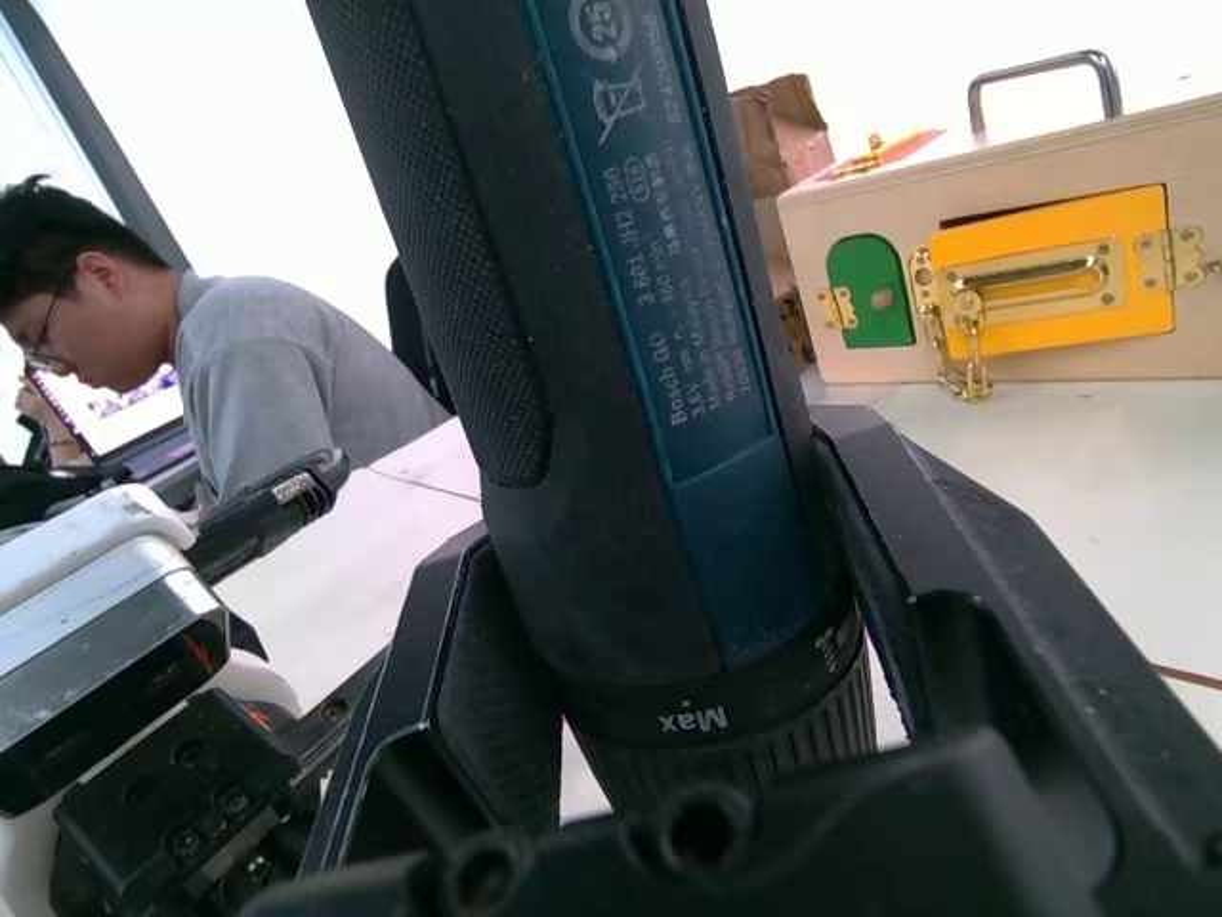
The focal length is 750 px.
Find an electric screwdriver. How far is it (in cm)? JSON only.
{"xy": [548, 144], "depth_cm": 5.9}
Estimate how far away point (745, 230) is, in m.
0.066
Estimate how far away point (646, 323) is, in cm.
6.2
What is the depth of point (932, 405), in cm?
41.7
